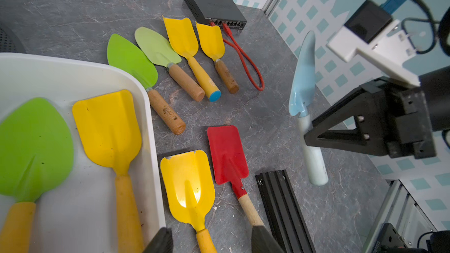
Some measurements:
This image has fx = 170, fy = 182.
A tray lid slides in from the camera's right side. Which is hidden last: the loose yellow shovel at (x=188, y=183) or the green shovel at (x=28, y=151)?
the green shovel
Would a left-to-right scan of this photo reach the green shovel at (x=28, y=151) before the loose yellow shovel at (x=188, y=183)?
yes
